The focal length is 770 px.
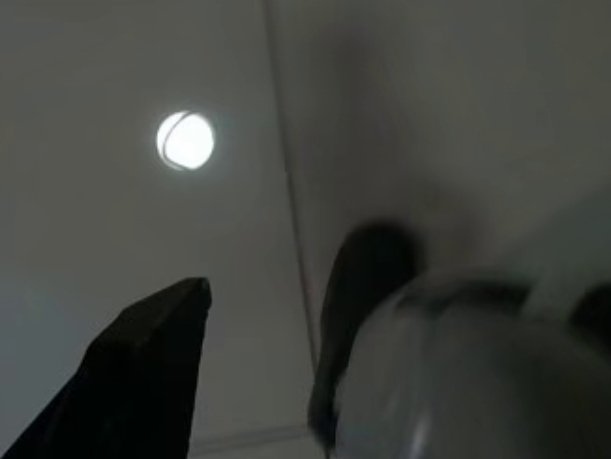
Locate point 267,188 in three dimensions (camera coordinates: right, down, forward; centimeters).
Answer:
(-2.7, -3.1, 57.4)

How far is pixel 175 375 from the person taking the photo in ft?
0.319

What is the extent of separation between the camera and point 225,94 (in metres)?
0.556

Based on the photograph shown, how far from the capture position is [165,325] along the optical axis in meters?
0.096

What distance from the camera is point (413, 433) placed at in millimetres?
246

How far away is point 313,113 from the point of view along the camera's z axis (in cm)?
57.1

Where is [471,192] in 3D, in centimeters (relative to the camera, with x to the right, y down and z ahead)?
(13.2, -3.0, 59.2)

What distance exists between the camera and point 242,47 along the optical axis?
55.1 centimetres

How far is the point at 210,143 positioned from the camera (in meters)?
0.563

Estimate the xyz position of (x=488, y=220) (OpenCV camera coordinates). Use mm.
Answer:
(146, -8, 597)

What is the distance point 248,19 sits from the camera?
1.796 feet

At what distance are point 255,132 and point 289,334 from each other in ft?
0.522

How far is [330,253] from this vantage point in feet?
1.936
